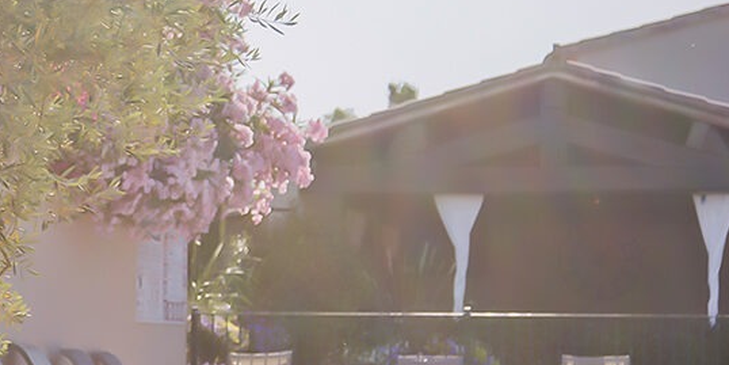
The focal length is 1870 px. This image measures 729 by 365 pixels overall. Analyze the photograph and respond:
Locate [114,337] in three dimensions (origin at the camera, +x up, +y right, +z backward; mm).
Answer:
(-1219, -1972, -14687)

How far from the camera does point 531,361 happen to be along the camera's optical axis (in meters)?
16.7

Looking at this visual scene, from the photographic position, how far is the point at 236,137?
537 inches

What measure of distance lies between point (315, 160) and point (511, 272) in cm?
310

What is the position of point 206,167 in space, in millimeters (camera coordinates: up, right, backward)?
(109, -1128, -13405)

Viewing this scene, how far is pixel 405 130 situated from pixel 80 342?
372 inches

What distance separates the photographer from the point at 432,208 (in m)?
23.9

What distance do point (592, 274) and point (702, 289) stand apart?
134cm

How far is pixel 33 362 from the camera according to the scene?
1201 cm

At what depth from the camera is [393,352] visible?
17.0 meters

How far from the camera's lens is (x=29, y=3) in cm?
562

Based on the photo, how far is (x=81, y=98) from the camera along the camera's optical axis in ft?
20.6

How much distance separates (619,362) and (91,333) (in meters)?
4.26

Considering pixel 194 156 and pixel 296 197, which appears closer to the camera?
pixel 194 156

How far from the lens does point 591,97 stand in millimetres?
22940

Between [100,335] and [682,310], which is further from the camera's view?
[682,310]

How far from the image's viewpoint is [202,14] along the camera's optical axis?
640 centimetres

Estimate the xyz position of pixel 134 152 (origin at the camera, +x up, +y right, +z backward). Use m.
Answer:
(0.11, -0.80, -6.53)

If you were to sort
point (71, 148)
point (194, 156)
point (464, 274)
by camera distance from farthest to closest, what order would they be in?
1. point (464, 274)
2. point (194, 156)
3. point (71, 148)

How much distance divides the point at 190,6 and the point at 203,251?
59.1 ft

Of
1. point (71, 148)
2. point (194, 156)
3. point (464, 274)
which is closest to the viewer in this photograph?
point (71, 148)

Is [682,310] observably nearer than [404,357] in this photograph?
No

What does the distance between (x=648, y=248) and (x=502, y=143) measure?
107 inches
